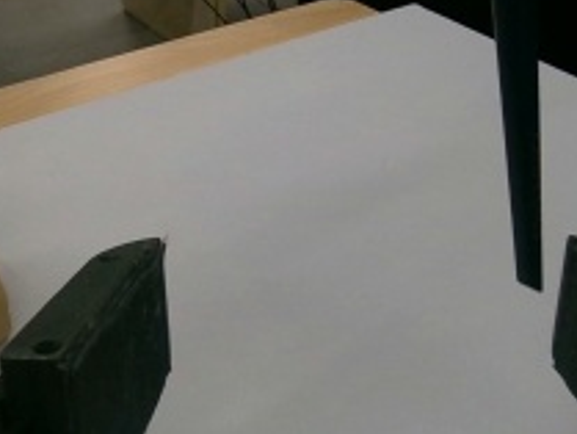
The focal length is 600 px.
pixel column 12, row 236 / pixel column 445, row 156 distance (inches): 10.3
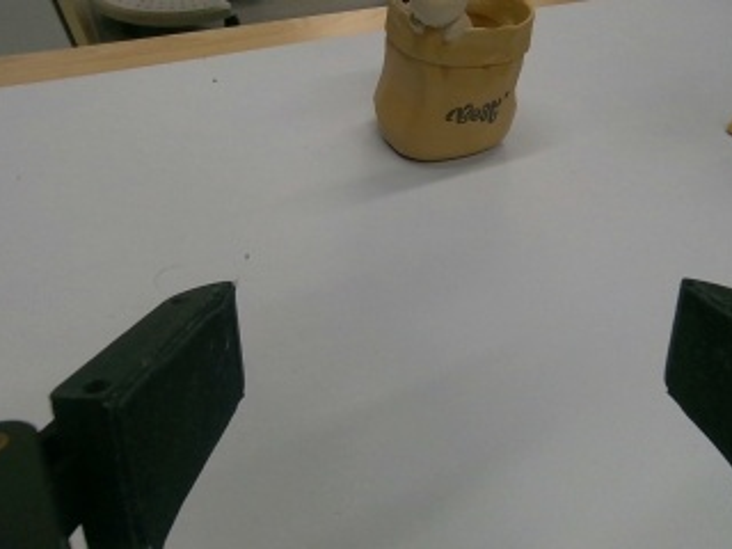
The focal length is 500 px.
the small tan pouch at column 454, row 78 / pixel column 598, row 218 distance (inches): 4.3
